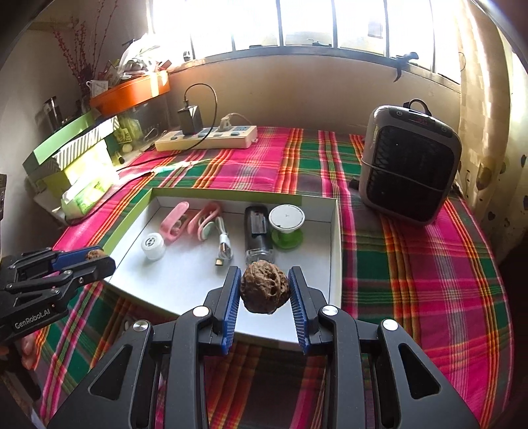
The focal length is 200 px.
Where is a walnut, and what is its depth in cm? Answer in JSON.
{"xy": [264, 288], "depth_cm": 10.1}
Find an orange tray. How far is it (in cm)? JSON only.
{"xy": [125, 96], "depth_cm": 37.2}
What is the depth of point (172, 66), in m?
0.452
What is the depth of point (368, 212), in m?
0.233
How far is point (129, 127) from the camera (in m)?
0.453
